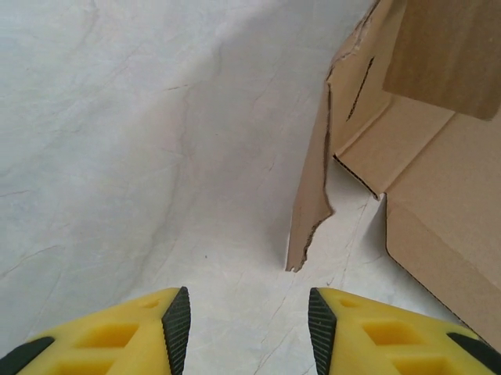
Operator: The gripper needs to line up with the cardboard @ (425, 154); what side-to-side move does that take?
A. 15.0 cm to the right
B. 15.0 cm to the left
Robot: A
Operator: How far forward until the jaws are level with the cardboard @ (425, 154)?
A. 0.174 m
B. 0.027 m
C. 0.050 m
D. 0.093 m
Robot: A
